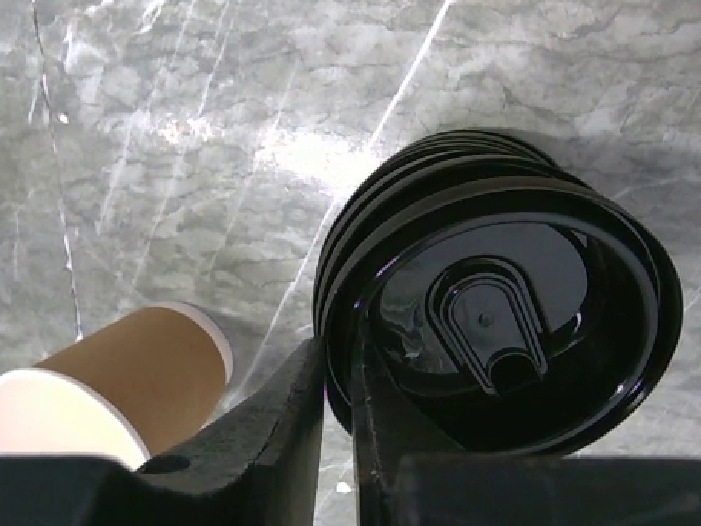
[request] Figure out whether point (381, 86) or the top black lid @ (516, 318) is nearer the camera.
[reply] top black lid @ (516, 318)
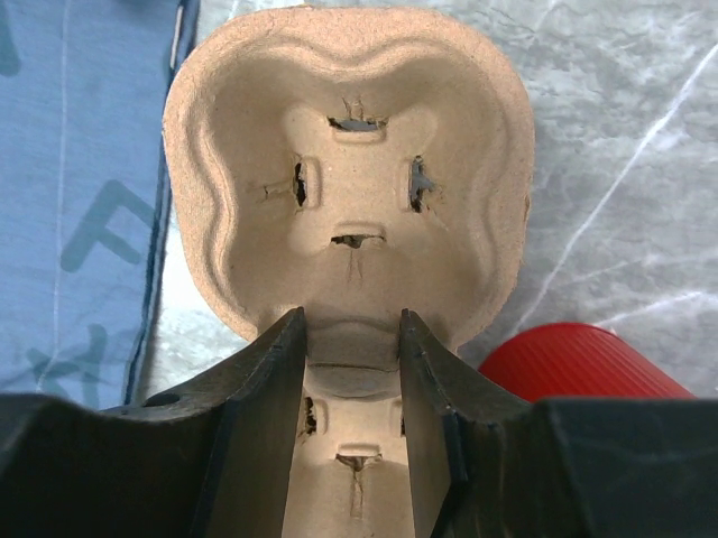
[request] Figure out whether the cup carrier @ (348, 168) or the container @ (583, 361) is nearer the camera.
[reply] cup carrier
